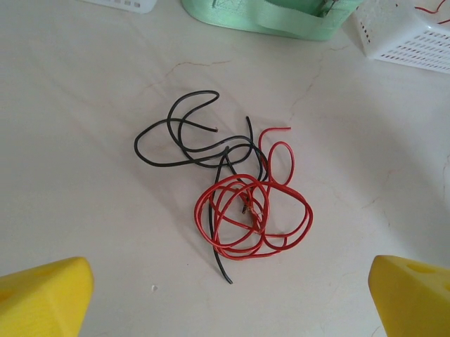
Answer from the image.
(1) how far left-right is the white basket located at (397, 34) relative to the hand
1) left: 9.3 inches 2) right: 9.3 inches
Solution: 2
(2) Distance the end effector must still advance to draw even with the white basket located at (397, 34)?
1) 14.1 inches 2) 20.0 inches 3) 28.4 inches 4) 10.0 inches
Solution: 1
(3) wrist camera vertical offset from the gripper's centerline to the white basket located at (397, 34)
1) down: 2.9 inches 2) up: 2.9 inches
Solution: 2
